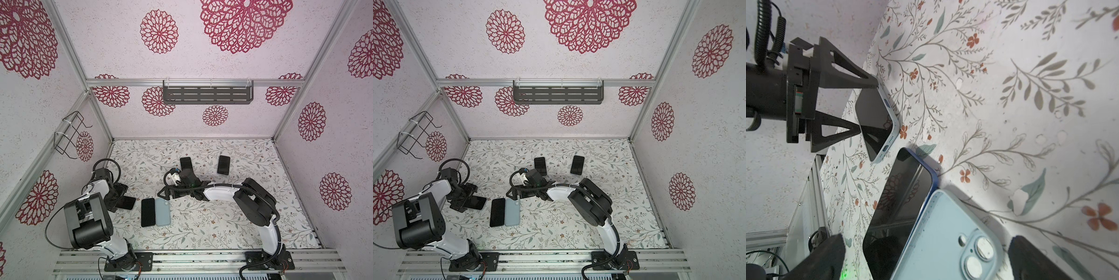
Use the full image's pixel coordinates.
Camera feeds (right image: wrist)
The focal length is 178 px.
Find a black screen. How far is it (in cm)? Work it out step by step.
Pixel: (901, 199)
Edges: (871, 274), (918, 161)
Span in pixels = sqrt((918 - 871)^2 + (274 - 161)^2) = 122 px
True span: about 14.3 cm
Depth = focal length * true span / span in pixels = 178 * 14.3 / 122 = 20.9 cm
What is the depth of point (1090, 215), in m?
0.099
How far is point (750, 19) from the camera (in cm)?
31.6
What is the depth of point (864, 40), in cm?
42.4
